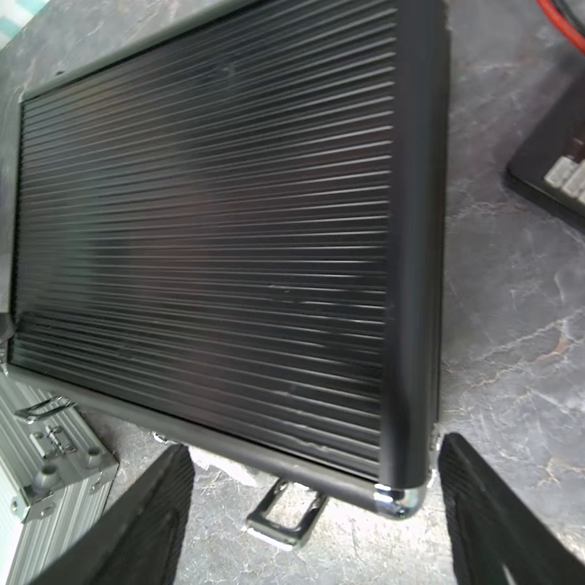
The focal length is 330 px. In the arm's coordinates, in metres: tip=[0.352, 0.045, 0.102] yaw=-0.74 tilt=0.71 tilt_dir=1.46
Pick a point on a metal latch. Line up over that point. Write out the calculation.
Metal latch: pixel (51, 441)
Going straight down, the gripper lands at: (351, 435)
Error right in the picture ≈ -0.268 m
Error up in the picture ≈ -0.055 m
Picture right, in the arm's axes = (cos(yaw), sin(yaw)) = (cos(-0.74), sin(-0.74)) = (0.738, -0.674)
Picture up, in the arm's axes = (-sin(yaw), cos(yaw)) = (0.674, 0.738)
Move = error right * picture right + error up * picture up = -0.268 * (0.738, -0.674) + (-0.055) * (0.674, 0.738) = (-0.235, 0.140) m
Target = tip + move = (0.352, 0.045) + (-0.235, 0.140) = (0.117, 0.185) m
Length of the move = sqrt((-0.235)^2 + 0.140^2) = 0.274 m
Lined up before moving (within 0.02 m)? 0.274 >= 0.02, so no
